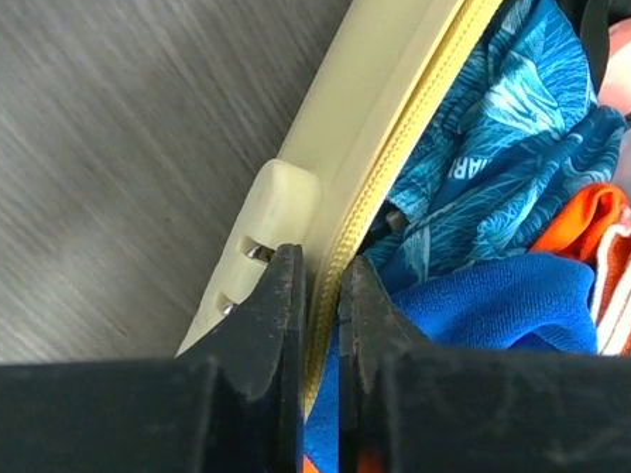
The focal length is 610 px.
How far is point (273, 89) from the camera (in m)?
0.24
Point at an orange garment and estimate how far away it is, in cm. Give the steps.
Location: (578, 229)
Endpoints: (562, 209), (600, 240)
Size in pixels = √((600 − 562)² + (240 − 209)²) = 49 px
Real size ≈ 1.7 cm
Depth = focal length × real size ÷ size in pixels = 610 × 1.7 ÷ 49 = 21.2 cm
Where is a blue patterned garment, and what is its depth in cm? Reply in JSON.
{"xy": [518, 141], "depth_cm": 22.5}
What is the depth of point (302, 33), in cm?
24.6
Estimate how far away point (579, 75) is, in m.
0.23
